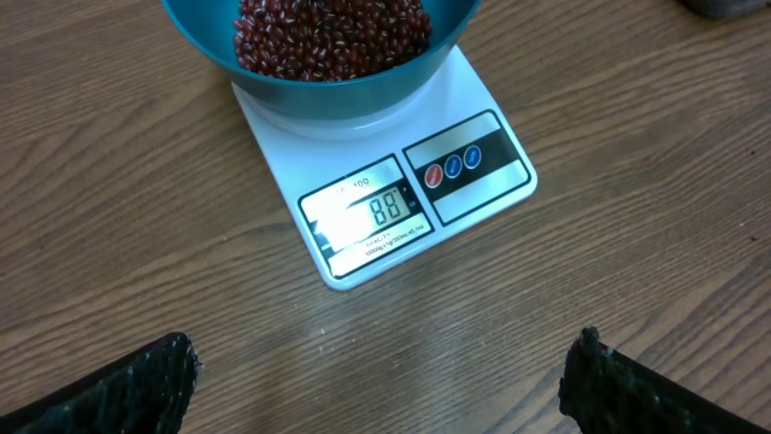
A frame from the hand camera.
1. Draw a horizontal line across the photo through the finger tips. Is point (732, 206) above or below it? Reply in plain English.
In the photo, point (732, 206) is above the finger tips.
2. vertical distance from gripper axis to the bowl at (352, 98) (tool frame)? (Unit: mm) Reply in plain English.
Move 41 mm up.
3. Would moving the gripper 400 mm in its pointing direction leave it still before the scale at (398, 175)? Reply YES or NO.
NO
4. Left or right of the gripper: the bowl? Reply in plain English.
Left!
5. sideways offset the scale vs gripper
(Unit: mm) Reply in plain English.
8 mm right, more or less.
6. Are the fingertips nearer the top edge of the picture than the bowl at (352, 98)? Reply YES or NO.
NO.
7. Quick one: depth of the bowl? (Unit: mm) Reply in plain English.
Roughly 189 mm.
